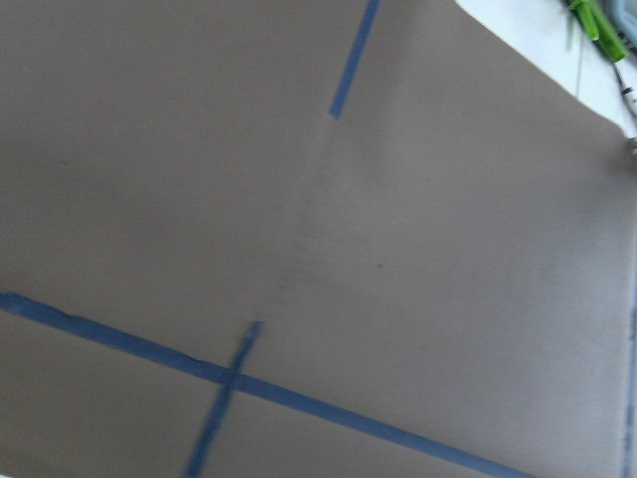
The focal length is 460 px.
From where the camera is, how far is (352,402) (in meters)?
0.31

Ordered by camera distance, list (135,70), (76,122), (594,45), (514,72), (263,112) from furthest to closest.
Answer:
(594,45), (514,72), (263,112), (135,70), (76,122)

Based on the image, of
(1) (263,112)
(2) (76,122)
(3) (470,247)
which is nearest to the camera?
(2) (76,122)

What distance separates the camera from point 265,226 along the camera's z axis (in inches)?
12.28

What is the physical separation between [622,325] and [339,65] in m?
0.38

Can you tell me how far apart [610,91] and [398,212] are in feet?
1.28

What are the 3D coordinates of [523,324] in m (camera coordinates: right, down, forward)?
(0.177, 0.072, 0.402)

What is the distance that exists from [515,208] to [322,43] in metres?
0.23

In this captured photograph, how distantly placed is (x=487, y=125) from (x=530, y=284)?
153 mm

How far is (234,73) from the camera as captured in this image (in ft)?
1.07

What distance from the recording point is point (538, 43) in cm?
51.8

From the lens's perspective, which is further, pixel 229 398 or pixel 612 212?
pixel 612 212

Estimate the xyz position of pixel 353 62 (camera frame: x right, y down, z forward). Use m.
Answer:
(0.029, -0.148, 0.381)

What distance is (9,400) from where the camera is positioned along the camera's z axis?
0.749 ft

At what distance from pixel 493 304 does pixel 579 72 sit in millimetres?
335

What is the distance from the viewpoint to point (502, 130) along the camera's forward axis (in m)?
0.45

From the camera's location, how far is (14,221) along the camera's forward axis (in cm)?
24.7

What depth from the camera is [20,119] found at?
259mm

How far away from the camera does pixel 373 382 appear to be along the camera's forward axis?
12.73 inches

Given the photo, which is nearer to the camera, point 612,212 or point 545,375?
point 545,375

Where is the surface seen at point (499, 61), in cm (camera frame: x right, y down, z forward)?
(18.2, -18.2, 46.8)

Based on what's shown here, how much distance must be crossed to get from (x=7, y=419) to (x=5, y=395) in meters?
0.01

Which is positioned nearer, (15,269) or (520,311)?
(15,269)
